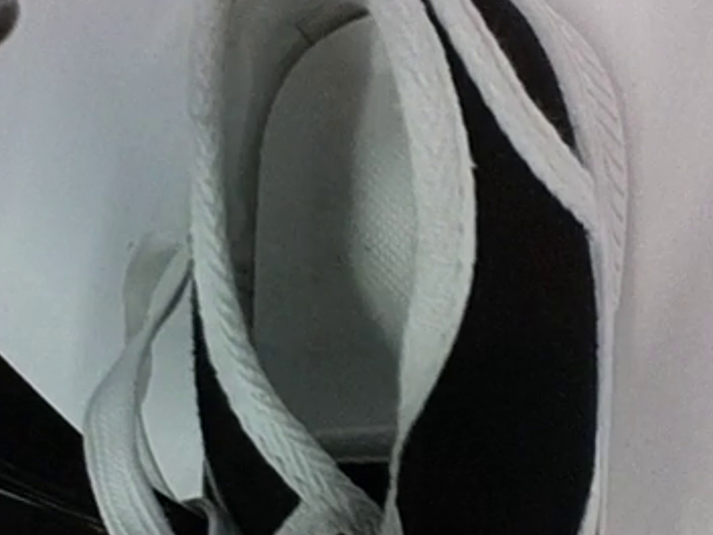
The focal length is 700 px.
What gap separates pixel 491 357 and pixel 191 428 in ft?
0.369

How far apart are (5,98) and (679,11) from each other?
0.223 m

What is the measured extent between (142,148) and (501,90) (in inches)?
5.52

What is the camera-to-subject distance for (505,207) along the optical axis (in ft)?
0.287

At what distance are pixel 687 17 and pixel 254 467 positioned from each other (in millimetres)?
132

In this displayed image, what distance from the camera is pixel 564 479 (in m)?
0.089

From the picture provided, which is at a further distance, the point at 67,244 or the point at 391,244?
the point at 67,244

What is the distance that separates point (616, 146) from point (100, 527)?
124 millimetres

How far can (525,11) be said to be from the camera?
0.354 feet

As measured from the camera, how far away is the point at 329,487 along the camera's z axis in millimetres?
99

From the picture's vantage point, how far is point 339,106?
0.449 ft

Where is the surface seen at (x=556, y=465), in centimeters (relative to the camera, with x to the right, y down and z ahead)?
(2.7, 2.6, 8.9)

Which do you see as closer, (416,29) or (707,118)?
(416,29)

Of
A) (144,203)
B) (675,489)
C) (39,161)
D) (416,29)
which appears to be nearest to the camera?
(416,29)

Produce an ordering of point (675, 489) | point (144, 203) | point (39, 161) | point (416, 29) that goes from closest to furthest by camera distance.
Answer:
point (416, 29)
point (675, 489)
point (144, 203)
point (39, 161)

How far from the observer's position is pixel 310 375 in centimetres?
13.8

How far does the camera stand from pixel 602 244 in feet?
0.338

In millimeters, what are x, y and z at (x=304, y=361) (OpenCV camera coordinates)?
(-10, 19, 139)

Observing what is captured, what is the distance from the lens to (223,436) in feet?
0.339

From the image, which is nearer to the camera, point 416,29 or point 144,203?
point 416,29

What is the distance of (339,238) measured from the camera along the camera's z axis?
0.138 metres

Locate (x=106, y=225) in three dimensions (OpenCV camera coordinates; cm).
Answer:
(-7.6, -1.3, 20.3)
